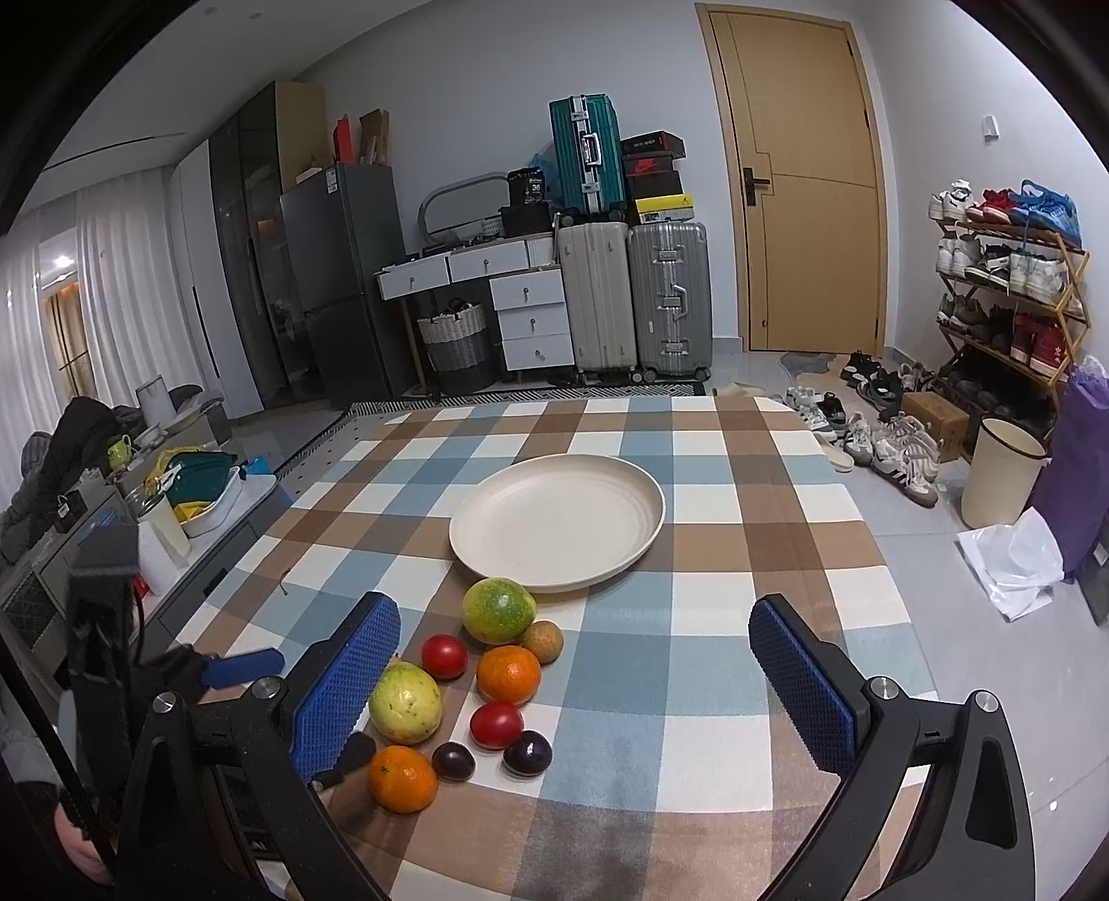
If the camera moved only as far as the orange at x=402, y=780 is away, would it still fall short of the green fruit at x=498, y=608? Yes
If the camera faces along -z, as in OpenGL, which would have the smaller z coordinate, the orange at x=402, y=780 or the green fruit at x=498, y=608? The green fruit
